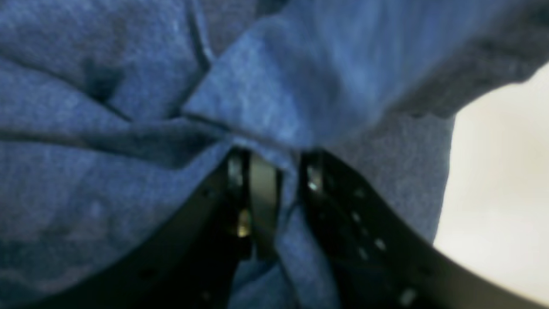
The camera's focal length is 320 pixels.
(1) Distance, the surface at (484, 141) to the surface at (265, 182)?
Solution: 4.6in
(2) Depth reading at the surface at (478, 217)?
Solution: 6.0in
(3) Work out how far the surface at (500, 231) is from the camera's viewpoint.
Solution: 6.1in
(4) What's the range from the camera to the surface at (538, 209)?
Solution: 6.0in
